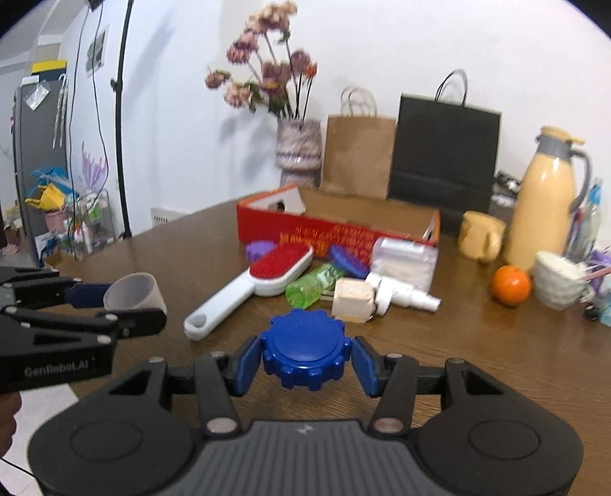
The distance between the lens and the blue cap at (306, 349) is 135 mm.
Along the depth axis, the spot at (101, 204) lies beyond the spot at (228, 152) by 455 mm.
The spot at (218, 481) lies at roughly 38 mm from the camera.
